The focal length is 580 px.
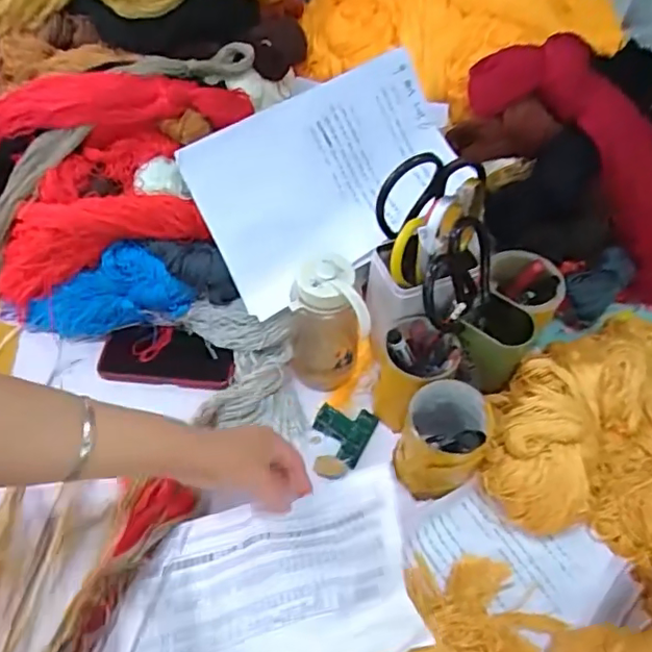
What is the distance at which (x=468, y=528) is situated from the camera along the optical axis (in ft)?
2.042

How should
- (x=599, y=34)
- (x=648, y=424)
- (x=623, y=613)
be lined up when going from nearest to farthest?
(x=623, y=613) → (x=648, y=424) → (x=599, y=34)

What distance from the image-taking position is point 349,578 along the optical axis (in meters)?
0.482

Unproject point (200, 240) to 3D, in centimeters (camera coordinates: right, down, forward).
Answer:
(-14.9, -10.2, 69.2)

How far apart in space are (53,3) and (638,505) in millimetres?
901

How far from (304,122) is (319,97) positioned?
0.034 metres

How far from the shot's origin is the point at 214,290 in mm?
722

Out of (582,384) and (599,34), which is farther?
(599,34)

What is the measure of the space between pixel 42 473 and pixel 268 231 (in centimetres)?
37.5

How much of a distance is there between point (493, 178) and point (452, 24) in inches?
9.95

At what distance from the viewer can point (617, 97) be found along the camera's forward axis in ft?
2.433

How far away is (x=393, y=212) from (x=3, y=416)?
0.446 meters

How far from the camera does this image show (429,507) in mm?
617

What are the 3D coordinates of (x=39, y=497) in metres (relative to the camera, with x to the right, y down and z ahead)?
(-0.307, 0.183, 0.625)

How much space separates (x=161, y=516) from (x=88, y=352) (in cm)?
26.0

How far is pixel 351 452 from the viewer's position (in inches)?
25.92

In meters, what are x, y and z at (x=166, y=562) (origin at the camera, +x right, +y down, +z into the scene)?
(-0.160, 0.236, 0.583)

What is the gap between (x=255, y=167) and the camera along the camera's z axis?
0.693m

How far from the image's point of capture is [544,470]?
578mm

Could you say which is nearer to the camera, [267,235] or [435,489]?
[435,489]

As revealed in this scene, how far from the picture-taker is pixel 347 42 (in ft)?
2.614

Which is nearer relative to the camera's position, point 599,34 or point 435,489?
point 435,489

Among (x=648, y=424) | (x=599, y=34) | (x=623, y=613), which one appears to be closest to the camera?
(x=623, y=613)
